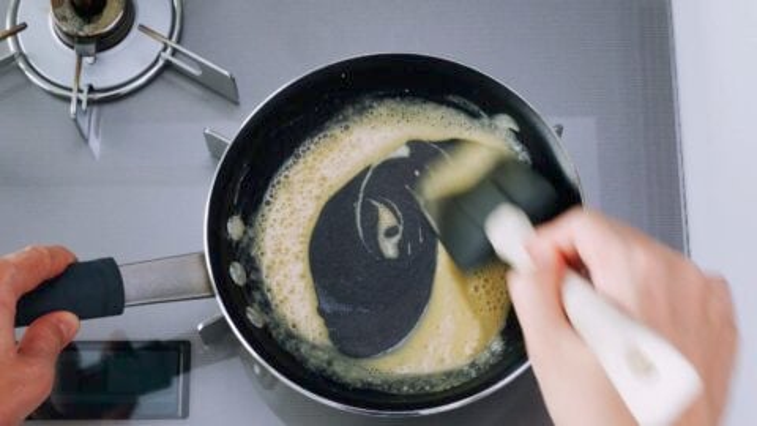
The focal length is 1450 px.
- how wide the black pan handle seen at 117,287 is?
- 1.4 inches
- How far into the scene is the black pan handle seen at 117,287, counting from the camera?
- 36.4 inches
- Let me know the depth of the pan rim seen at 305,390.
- 37.0 inches
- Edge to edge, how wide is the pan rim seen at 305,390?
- 9.7 inches
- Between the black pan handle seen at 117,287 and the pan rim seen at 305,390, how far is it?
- 5.4 inches
